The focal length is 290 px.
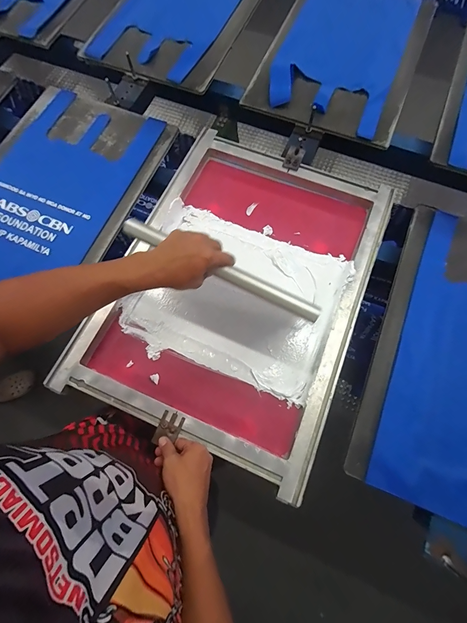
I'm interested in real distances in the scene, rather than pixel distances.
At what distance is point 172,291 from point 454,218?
646mm

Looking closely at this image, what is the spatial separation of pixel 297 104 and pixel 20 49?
918 millimetres

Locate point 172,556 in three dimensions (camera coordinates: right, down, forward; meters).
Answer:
(-0.067, 0.268, 0.316)

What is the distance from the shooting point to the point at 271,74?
774 millimetres

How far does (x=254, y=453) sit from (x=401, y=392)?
1.103ft

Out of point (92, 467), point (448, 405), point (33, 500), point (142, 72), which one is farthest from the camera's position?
point (142, 72)

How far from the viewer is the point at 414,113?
1797 millimetres

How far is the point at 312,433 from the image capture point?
495 millimetres

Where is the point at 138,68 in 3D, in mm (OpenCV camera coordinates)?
(-275, -703, 838)

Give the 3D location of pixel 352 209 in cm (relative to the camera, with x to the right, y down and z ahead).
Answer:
(27.2, -23.3, 65.9)

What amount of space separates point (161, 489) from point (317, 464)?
1254 millimetres

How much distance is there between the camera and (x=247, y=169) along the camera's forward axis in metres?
0.697

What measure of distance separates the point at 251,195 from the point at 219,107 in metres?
0.442

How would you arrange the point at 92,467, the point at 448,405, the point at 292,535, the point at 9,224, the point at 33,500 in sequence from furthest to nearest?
the point at 292,535 → the point at 9,224 → the point at 448,405 → the point at 92,467 → the point at 33,500

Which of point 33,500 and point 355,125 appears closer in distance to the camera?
point 33,500

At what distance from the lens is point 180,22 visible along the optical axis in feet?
3.469

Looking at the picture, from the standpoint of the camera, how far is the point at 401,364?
0.610m

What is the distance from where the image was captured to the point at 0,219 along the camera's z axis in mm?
677

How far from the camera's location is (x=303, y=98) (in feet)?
2.569

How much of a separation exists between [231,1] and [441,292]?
129.7 centimetres

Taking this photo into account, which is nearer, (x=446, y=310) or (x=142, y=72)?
(x=446, y=310)

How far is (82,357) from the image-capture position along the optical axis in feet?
1.761

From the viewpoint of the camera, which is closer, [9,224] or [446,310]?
[446,310]
